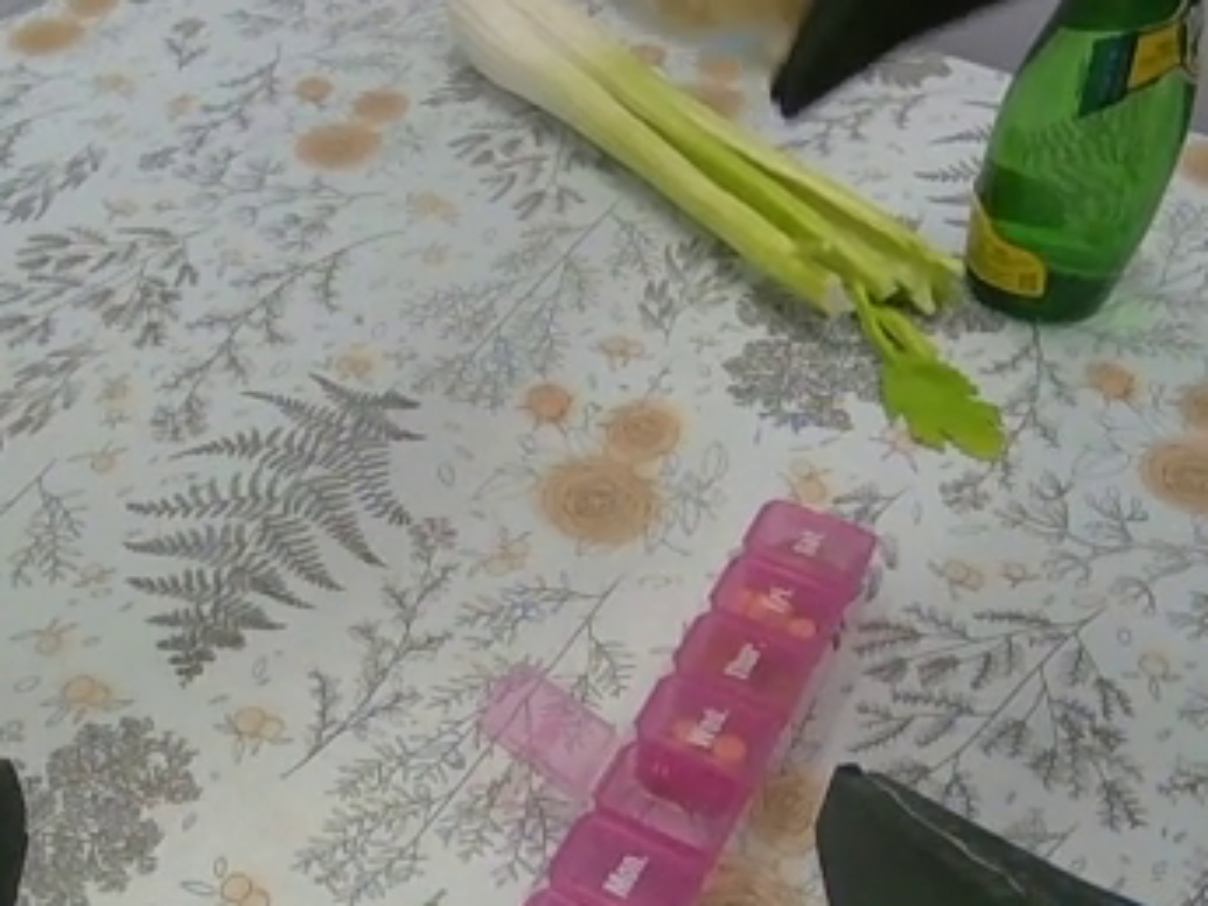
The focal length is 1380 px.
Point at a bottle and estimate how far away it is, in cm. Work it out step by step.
Position in the image: (1097, 117)
Endpoints: (1049, 23), (1195, 81)
Span in the image = √((1195 - 1049)² + (81 - 23)²) = 157 px
Real span ≈ 5.5 cm
Distance = focal length × real span / span in the image = 1380 × 5.5 / 157 = 48.3 cm
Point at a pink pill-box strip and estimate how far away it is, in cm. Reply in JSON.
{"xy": [667, 788], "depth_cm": 40.1}
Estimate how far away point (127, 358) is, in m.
0.563
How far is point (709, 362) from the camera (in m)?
0.550
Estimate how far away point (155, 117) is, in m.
0.681
